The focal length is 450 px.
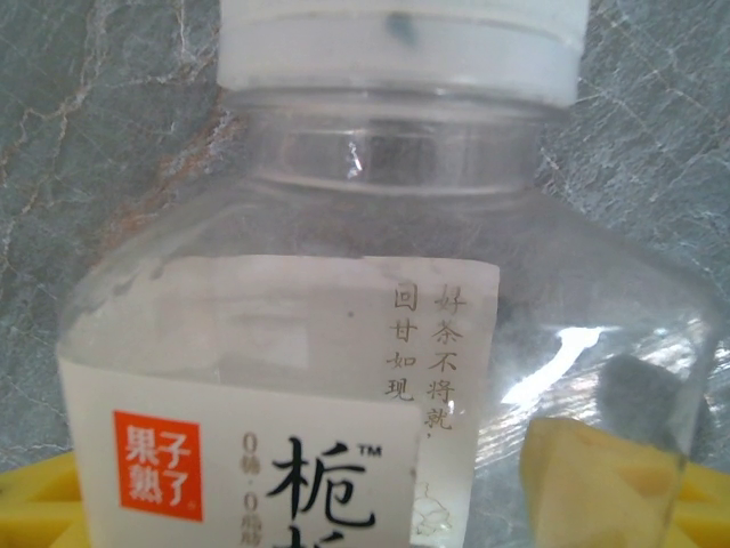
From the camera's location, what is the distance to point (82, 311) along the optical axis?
0.372ft

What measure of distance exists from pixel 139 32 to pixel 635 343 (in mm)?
137

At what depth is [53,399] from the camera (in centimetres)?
12.7

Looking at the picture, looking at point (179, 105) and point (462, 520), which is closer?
point (462, 520)

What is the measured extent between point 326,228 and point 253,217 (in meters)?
0.019

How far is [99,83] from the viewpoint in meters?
0.107

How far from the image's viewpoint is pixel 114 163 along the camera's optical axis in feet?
0.364

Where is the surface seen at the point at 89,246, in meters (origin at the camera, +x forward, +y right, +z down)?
(0.116, -0.070, -0.008)

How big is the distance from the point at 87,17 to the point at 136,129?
27 mm

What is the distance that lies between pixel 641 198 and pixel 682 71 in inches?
1.10

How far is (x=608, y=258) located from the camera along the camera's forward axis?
10.5cm

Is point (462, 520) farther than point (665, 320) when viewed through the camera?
No

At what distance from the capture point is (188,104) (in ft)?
0.349

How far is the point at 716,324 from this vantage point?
4.28 inches

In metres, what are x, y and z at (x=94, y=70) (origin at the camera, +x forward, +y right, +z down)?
(0.106, -0.063, -0.049)

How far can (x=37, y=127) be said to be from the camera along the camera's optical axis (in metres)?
0.110

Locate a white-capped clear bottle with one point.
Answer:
(342, 377)
